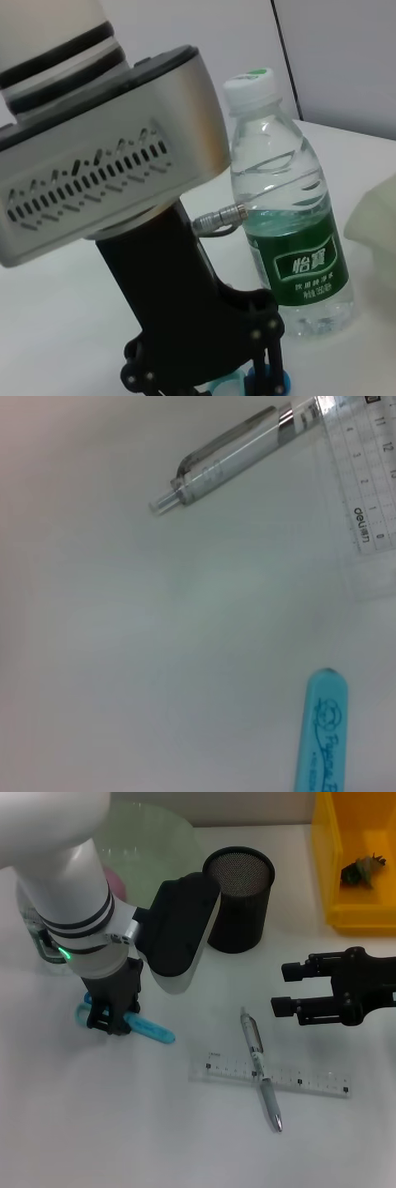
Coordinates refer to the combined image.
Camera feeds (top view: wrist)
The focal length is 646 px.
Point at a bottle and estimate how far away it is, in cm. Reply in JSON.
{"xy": [289, 223], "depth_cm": 40.4}
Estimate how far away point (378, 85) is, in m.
0.736
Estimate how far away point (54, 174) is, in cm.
24.3
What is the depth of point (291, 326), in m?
0.442
